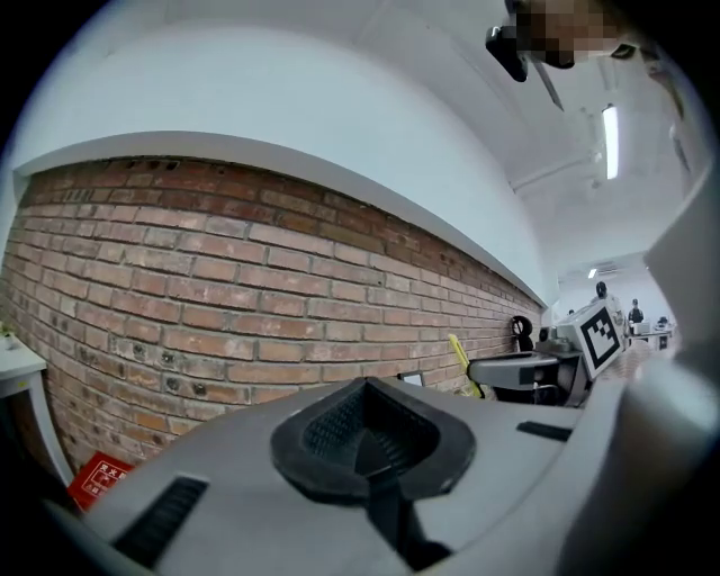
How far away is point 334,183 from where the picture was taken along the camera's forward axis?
1.440 ft

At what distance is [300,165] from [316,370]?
0.541 meters

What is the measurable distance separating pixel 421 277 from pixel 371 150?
481 mm

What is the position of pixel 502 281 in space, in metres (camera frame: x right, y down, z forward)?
(1.106, -0.055, 1.108)

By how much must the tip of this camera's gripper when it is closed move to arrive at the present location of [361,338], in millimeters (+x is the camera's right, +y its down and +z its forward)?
(-7, 94, 384)

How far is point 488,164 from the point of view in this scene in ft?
3.771

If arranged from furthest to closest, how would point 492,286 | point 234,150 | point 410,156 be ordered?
point 492,286, point 410,156, point 234,150

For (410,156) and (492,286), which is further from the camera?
(492,286)

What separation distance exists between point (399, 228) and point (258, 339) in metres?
0.597

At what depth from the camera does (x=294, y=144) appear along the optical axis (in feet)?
1.037

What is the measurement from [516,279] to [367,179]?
1346 mm

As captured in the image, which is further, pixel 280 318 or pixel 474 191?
pixel 474 191

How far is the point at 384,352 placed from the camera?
1.716 feet

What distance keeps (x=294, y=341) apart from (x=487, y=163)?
200.1 cm

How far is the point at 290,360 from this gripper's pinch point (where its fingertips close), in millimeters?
362

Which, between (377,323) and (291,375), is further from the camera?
(377,323)

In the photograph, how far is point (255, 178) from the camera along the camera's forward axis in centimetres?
40.0

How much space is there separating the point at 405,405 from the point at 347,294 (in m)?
0.428

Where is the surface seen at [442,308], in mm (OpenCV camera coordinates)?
(351, 87, 689)

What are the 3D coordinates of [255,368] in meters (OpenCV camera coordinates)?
(-0.255, 0.193, 0.350)

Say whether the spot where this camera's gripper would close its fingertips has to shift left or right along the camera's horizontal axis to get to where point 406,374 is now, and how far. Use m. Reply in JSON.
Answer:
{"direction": "right", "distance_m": 0.148}

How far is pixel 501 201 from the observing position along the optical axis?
106.3cm

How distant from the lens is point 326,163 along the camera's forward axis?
0.364 metres

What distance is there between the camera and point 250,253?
38.2 cm

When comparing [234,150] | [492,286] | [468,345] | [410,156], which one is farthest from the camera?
[492,286]

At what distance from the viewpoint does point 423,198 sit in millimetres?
508

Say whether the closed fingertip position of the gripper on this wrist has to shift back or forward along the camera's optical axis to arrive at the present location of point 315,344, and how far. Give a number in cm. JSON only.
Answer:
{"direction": "forward", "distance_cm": 31.9}
